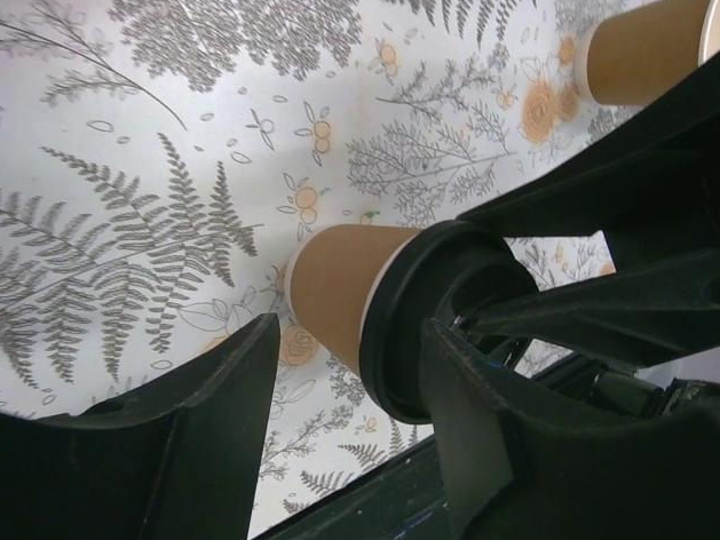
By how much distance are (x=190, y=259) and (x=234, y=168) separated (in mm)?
48

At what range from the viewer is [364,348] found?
16.2 cm

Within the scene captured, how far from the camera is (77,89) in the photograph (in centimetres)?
17.0

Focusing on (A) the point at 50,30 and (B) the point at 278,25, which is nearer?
(A) the point at 50,30

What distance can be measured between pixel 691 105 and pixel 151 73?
201 millimetres

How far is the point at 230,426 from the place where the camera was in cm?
9.4

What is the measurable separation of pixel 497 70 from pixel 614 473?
12.38 inches

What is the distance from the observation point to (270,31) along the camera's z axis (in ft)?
0.69

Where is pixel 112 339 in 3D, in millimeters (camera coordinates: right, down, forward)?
(-110, 31, 196)

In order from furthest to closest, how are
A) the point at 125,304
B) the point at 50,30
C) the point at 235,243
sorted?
the point at 235,243
the point at 125,304
the point at 50,30

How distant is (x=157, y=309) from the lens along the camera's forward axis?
20.6 cm

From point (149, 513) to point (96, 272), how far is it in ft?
0.50

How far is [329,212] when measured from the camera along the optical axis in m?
0.25

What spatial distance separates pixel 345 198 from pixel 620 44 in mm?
246

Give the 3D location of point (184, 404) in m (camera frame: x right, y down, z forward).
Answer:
(-0.030, 0.023, 0.076)

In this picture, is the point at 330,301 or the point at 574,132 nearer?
the point at 330,301

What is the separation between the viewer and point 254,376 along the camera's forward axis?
0.377 ft

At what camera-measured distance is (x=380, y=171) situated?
266 mm

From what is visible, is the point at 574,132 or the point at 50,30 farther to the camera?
the point at 574,132

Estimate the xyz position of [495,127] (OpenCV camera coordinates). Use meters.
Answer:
(0.096, -0.101, 0.319)

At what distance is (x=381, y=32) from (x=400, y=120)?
1.90 inches

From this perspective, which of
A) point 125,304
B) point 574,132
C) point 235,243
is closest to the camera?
point 125,304

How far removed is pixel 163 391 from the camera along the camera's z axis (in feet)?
0.27
